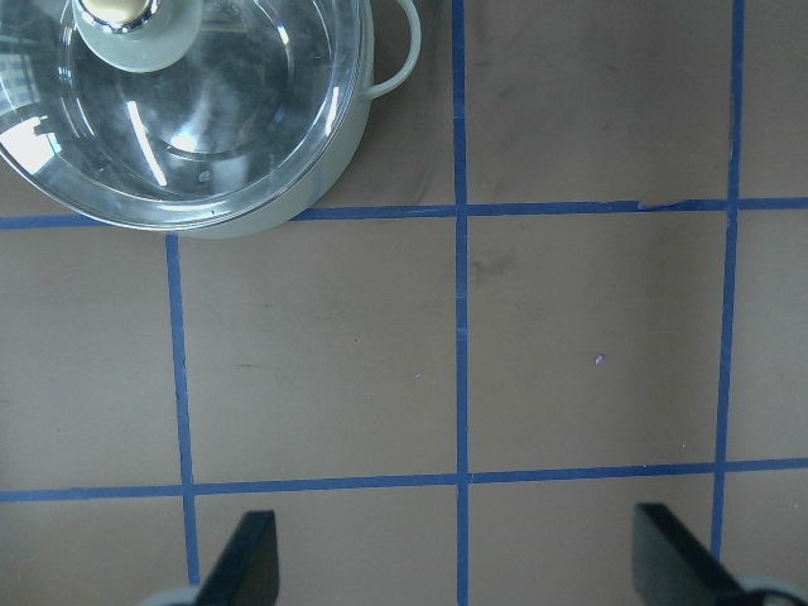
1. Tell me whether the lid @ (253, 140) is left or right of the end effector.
From what I can see, left.
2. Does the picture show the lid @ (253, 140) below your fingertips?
No.
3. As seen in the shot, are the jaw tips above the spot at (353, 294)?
No.
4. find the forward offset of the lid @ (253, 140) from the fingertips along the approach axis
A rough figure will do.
The lid @ (253, 140) is 23 cm ahead.
